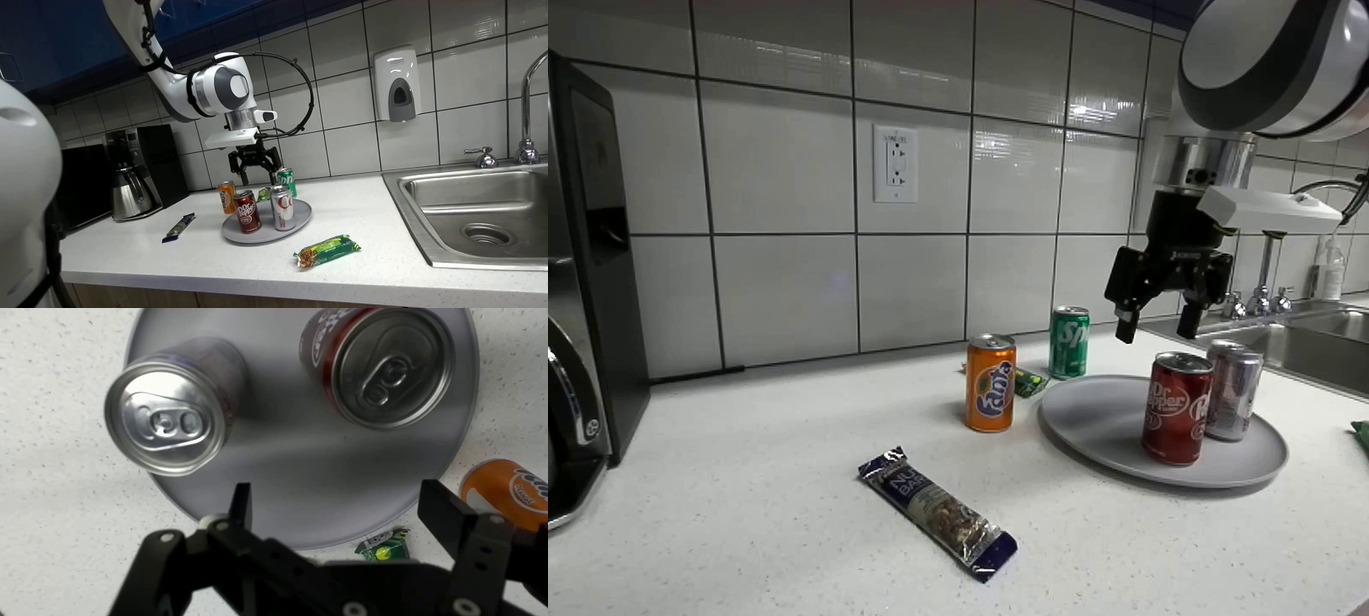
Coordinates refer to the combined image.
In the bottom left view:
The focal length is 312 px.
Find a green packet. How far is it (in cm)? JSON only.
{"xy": [385, 547], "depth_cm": 30.3}
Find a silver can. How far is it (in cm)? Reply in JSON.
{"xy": [167, 421], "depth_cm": 14.0}
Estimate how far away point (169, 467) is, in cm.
15.1
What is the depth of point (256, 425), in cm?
25.4
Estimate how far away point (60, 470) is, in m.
0.27
